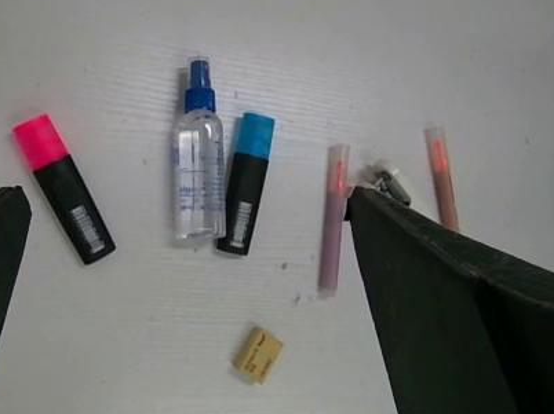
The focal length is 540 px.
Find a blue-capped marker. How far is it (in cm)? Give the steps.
Location: (244, 183)
Edges: (232, 253), (257, 115)
Size in the image = √((257 − 232)² + (253 − 115)²) = 140 px
Physical size ≈ 10.4 cm
Distance = focal length × physical size / size in the image = 540 × 10.4 / 140 = 40.1 cm
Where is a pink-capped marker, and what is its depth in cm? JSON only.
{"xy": [62, 189], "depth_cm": 35.8}
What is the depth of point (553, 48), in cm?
52.2
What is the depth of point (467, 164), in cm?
47.1
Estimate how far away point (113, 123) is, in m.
0.39
